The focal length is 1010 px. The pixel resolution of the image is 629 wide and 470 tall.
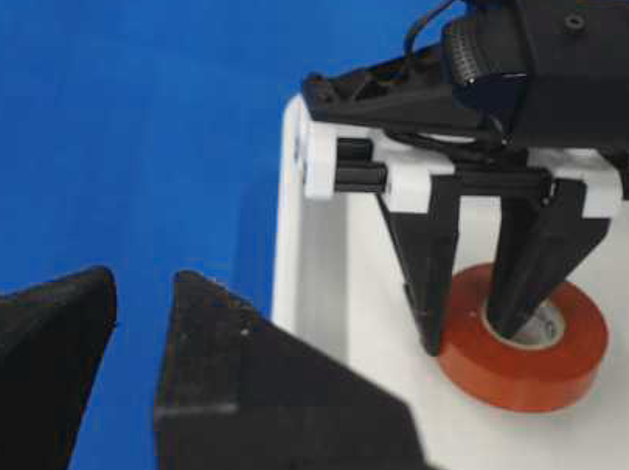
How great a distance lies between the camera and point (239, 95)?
0.525m

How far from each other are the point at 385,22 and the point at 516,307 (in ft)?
0.865

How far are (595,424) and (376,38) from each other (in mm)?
267

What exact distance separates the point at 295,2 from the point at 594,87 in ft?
1.016

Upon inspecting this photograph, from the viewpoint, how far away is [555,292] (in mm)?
420

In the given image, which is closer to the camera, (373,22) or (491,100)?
(491,100)

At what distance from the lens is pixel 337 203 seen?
0.482 meters

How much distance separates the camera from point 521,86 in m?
0.313

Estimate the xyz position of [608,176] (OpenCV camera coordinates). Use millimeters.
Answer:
(103, -21, 358)

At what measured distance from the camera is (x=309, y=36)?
0.573 m

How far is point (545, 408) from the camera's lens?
39.6 cm

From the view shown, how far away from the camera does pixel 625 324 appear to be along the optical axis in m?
0.460

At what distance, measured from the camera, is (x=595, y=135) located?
0.326m

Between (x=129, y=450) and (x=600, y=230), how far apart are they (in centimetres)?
18.8

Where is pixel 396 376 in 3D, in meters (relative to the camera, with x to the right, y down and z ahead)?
(0.034, 0.058, 0.413)

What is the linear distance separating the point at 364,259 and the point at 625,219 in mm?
144

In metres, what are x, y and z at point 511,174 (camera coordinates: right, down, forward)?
(0.070, -0.021, 0.358)

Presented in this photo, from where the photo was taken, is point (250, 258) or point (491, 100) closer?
point (491, 100)

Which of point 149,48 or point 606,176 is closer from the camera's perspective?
point 606,176

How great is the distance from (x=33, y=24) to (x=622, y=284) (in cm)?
32.5

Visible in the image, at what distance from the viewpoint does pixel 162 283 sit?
42.5 cm
